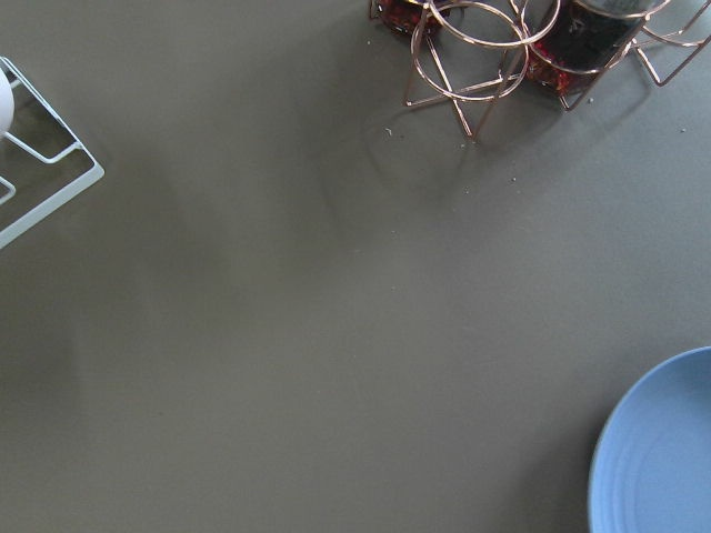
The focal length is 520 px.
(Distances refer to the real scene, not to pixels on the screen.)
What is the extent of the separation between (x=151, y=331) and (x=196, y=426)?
74 mm

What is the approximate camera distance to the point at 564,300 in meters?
0.386

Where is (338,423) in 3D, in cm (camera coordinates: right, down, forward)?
(-1.2, 10.5, 35.4)

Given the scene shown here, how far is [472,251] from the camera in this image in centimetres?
39.2

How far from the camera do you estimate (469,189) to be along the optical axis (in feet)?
1.333

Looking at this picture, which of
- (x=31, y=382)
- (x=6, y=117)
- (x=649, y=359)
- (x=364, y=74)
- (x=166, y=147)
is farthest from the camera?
(x=364, y=74)

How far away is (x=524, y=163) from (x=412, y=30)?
14.7 cm

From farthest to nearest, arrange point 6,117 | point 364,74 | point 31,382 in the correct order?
point 364,74 → point 31,382 → point 6,117

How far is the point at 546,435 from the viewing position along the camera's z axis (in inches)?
14.11

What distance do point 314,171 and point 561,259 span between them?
20.1 cm

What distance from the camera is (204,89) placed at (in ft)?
1.377

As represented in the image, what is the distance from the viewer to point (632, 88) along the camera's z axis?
441mm

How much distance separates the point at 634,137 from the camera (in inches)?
16.83

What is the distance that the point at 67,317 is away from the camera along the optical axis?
36.5 centimetres

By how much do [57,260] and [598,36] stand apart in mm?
414

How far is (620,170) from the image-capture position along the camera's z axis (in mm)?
418

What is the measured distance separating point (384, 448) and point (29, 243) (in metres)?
0.296

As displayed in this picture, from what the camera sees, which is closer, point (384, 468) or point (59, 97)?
point (384, 468)

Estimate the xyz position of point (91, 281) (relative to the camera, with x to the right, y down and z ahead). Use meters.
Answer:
(-0.191, 0.009, 0.372)

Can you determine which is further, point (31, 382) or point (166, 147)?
point (166, 147)

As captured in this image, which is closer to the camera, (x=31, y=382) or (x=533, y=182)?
(x=31, y=382)

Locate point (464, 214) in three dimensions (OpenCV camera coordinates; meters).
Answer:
(0.084, -0.042, 0.400)

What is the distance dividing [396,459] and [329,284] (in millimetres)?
130
